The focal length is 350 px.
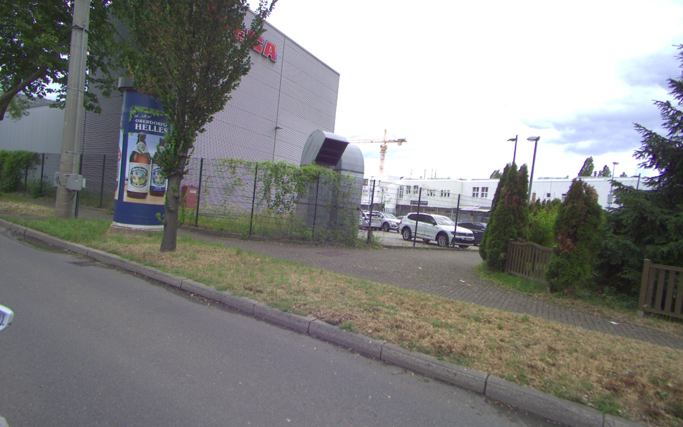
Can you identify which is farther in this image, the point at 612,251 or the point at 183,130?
the point at 612,251

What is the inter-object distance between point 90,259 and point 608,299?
37.8 feet

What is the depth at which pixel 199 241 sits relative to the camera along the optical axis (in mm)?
11323

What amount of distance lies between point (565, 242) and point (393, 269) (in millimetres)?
4150

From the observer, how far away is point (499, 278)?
32.2ft

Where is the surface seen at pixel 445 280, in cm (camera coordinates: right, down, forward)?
(265, 142, 911)

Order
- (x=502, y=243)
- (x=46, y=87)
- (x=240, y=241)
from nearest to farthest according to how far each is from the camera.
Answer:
1. (x=502, y=243)
2. (x=240, y=241)
3. (x=46, y=87)

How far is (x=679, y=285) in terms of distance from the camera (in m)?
6.61

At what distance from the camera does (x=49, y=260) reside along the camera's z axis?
7144mm

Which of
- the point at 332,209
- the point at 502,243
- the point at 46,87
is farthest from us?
the point at 46,87

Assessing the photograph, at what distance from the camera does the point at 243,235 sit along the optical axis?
12.7 metres

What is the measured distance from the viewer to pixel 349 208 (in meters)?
14.0

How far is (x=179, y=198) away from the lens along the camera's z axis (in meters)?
7.57

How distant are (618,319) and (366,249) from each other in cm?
823

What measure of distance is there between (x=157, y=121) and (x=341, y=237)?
7.17 meters

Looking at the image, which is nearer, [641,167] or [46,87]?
[641,167]

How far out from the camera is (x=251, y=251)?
10.4 m

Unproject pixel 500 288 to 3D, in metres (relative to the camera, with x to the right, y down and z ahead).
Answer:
(4.00, 1.59, 8.93)

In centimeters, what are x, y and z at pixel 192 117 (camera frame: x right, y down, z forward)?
(-321, -216, 747)

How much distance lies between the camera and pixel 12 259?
21.8ft

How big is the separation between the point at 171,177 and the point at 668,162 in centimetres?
1108

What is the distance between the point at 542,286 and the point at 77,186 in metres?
14.2

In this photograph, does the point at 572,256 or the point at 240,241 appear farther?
the point at 240,241
